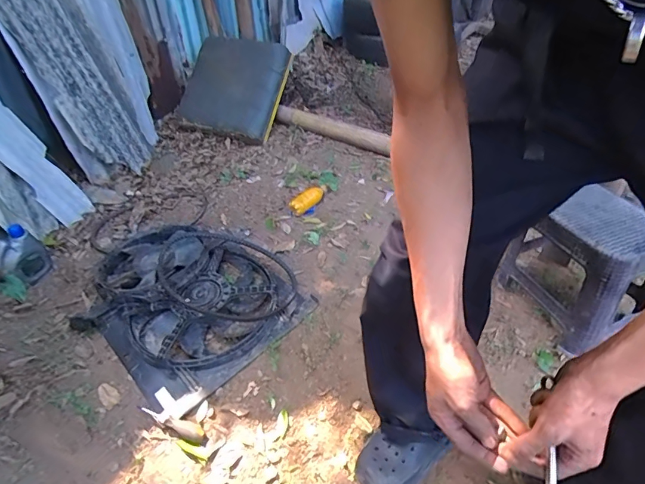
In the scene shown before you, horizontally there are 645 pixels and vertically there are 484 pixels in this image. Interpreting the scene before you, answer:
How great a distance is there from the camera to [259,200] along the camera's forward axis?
5.287 ft

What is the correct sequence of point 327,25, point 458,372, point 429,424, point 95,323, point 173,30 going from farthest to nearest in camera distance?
point 327,25
point 173,30
point 95,323
point 429,424
point 458,372

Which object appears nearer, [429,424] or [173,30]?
[429,424]

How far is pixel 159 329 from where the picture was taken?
3.748ft

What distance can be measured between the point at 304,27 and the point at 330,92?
0.583m

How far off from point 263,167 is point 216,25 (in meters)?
0.813

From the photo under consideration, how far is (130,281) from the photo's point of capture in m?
1.264

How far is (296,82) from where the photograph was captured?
232.7cm

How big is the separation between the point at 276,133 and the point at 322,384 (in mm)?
1293

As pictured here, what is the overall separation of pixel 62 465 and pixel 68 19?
1.333 meters

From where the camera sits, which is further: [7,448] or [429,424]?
[7,448]

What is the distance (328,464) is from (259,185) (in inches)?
43.30

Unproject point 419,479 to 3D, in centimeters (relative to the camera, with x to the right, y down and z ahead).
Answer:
(18.5, 45.1, 81.1)

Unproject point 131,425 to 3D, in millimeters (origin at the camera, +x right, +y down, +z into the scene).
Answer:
(-423, 406, 958)

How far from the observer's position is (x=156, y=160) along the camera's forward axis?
184.8 centimetres

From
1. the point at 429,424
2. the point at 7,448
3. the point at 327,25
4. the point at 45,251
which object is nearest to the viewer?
the point at 429,424

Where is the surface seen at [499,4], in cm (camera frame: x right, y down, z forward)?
(20.3, -27.3, 47.9)

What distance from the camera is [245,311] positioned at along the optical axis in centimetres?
116.9

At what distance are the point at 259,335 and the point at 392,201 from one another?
0.723m

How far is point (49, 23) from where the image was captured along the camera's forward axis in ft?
4.480

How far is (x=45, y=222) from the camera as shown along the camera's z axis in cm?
152.7

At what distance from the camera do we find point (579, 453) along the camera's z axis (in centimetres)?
39.7
